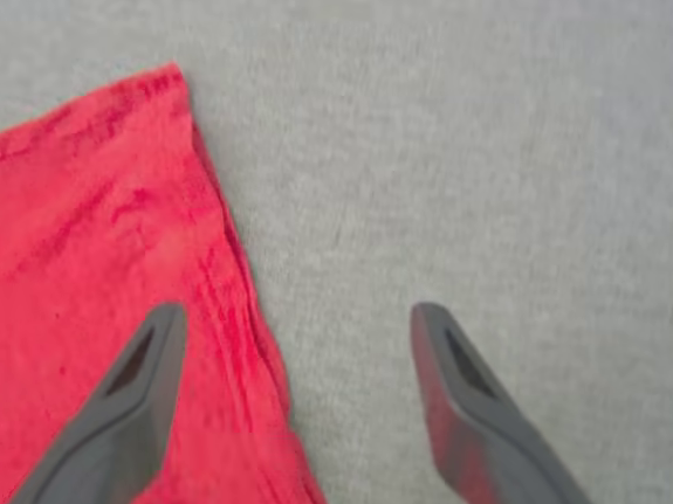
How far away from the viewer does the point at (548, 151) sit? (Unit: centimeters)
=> The point at (548, 151) sits about 24.6 centimeters away.
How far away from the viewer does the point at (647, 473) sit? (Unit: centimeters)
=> The point at (647, 473) sits about 19.7 centimeters away.
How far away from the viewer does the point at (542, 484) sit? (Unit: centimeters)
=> The point at (542, 484) sits about 7.0 centimeters away.
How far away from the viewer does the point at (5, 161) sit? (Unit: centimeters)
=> The point at (5, 161) sits about 25.0 centimeters away.
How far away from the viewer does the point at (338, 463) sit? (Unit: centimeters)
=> The point at (338, 463) sits about 20.0 centimeters away.
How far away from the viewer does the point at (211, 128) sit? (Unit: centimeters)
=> The point at (211, 128) sits about 25.4 centimeters away.
